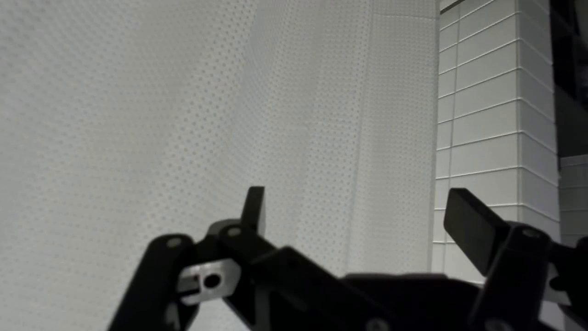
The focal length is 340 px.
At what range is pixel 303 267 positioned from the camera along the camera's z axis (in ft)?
0.295

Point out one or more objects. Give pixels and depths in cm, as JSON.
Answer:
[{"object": "curtain", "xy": [298, 115], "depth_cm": 58.8}, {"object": "dark shelf", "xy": [574, 124], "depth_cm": 111.3}]

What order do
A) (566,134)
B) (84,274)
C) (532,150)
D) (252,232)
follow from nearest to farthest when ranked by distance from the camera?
(252,232)
(84,274)
(532,150)
(566,134)

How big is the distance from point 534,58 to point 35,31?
93.4cm

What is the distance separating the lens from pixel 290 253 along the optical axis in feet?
0.316

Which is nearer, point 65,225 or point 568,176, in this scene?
point 65,225

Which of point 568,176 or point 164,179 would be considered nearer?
point 164,179

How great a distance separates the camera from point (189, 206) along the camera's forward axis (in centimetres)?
45.5

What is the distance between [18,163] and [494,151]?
0.819 meters

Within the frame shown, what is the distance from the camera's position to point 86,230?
1.309 feet

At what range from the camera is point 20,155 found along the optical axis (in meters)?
0.382

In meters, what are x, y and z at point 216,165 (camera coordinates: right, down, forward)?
(-0.114, 0.000, 0.489)

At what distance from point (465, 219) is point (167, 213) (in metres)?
0.382

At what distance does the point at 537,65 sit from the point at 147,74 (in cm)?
81.6

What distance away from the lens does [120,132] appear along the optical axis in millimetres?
437

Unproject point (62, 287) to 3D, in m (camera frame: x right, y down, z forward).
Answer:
(-0.259, 0.136, 0.377)

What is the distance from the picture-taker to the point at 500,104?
0.743 metres

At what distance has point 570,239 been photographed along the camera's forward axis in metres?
1.115
